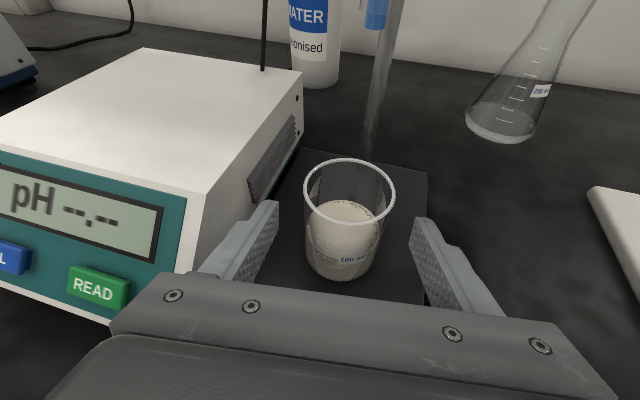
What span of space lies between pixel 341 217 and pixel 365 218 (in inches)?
0.67

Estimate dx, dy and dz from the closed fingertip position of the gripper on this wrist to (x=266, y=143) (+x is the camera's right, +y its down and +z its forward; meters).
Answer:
(-0.055, -0.056, 0.037)

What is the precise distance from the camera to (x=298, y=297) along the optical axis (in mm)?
73

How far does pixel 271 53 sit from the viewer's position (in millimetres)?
486

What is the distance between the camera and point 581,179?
282 mm

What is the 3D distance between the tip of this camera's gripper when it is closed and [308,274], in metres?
0.054

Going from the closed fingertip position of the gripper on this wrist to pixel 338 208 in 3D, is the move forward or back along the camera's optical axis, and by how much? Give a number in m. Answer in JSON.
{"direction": "forward", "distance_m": 0.031}

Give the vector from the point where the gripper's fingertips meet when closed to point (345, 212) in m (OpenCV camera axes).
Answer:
(0.004, -0.005, 0.029)

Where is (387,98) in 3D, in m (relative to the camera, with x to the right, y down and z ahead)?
(0.098, -0.147, 0.387)

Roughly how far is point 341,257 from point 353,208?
0.150ft

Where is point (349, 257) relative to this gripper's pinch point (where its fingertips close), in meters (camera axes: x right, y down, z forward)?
(0.003, 0.021, -0.002)

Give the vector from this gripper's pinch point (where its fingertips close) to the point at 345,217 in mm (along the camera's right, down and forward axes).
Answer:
(3, -2, 26)

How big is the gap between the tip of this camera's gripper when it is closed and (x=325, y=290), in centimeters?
5.4

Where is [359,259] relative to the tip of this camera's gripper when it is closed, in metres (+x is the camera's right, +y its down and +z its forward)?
(0.010, 0.023, 0.003)

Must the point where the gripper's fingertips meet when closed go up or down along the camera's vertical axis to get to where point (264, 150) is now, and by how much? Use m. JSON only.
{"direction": "up", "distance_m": 0.051}

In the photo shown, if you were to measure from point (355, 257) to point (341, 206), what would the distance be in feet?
0.150

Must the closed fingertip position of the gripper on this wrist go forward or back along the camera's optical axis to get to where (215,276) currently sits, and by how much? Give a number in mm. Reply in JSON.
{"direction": "back", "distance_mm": 72}

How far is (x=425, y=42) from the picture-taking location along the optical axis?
0.446 meters

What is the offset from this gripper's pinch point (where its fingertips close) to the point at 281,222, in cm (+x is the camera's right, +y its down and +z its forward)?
(-4.7, 0.5, 5.9)

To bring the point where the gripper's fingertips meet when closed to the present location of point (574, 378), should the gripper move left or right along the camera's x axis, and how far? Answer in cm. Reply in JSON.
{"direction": "right", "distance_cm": 4.0}
